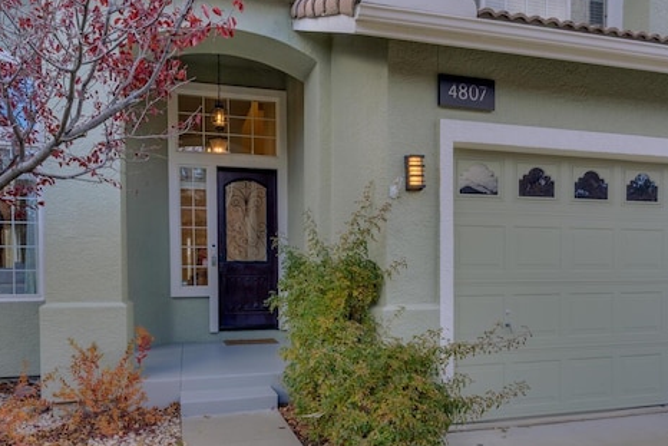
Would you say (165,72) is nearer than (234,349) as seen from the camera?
Yes

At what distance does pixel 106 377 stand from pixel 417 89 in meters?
4.05

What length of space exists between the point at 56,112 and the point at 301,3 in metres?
2.64

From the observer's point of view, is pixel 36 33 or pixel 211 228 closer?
pixel 36 33

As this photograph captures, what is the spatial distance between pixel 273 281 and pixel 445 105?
145 inches

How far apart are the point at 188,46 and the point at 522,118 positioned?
11.1 ft

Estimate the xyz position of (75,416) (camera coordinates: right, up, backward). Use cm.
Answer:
(-238, -178, -444)

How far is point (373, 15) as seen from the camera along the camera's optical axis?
14.2 feet

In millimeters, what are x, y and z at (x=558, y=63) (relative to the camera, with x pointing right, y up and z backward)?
(2301, 1630, -5346)

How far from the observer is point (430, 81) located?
4.98 meters

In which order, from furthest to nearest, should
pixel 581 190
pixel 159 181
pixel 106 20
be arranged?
pixel 159 181 → pixel 581 190 → pixel 106 20

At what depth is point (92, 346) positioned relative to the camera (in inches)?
183

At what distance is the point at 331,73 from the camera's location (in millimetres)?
5574

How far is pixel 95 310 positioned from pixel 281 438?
7.44ft

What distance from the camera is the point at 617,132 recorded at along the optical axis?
18.2 ft

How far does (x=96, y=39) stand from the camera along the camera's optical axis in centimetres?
317

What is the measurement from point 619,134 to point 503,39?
1.85m

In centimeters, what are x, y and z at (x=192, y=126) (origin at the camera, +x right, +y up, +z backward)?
(-198, 134, -699)

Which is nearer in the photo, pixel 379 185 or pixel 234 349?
pixel 379 185

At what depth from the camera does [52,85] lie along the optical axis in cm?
343

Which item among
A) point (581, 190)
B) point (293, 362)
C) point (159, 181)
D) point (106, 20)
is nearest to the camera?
point (106, 20)

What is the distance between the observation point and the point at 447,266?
16.2 feet

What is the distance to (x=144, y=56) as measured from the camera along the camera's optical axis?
3356 millimetres
